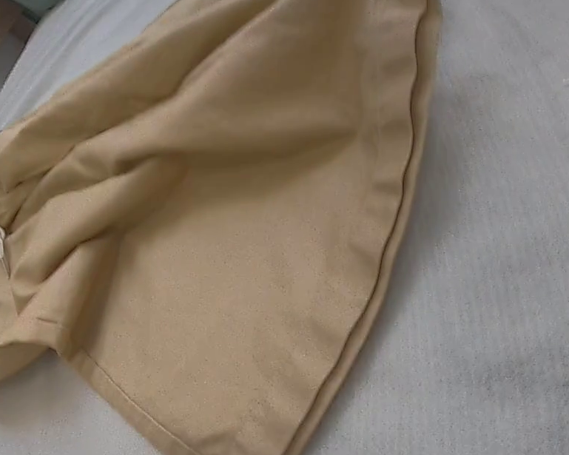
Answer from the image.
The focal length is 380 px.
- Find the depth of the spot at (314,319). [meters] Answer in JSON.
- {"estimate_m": 0.138}
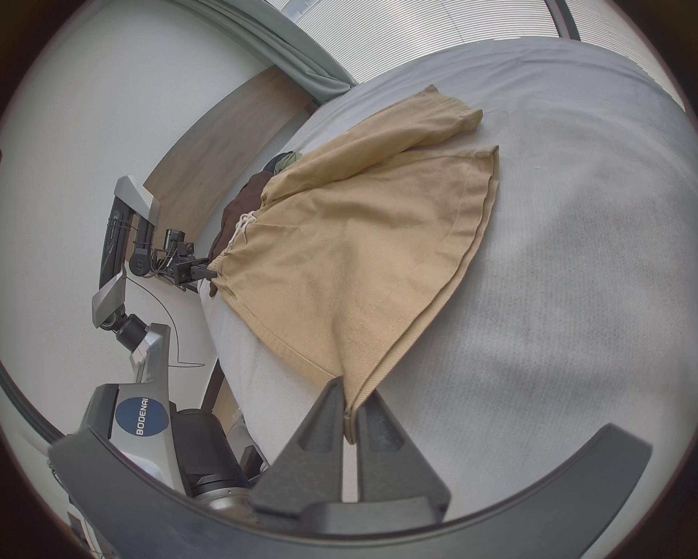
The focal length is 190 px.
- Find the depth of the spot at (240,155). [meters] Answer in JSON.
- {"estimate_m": 0.844}
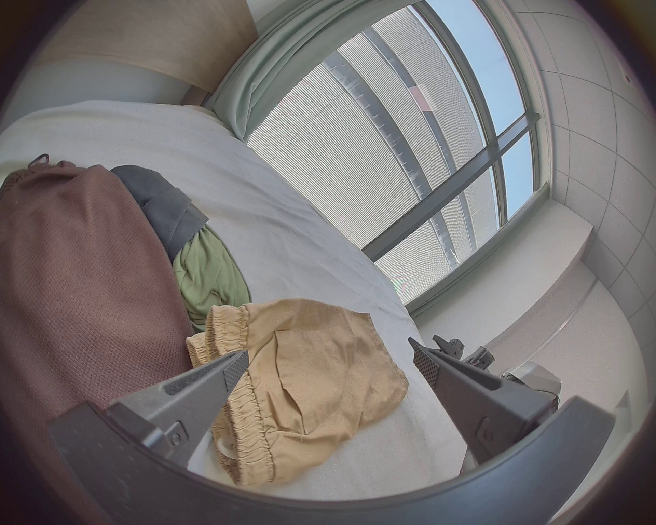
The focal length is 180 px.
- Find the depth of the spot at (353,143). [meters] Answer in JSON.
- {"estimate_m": 1.006}
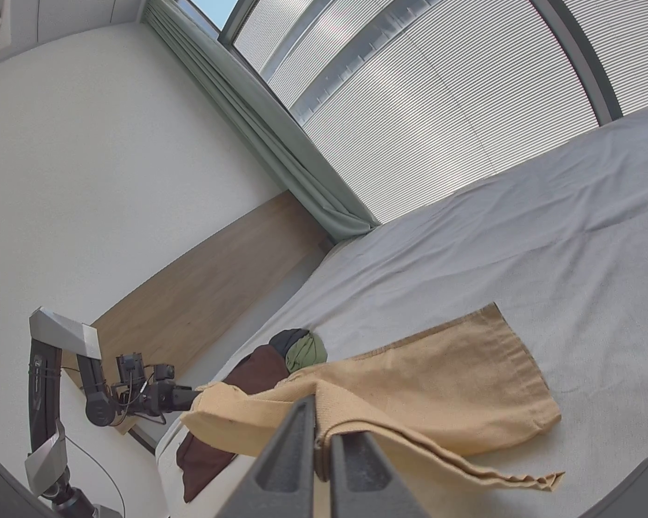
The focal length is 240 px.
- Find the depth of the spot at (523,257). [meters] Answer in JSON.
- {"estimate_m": 0.387}
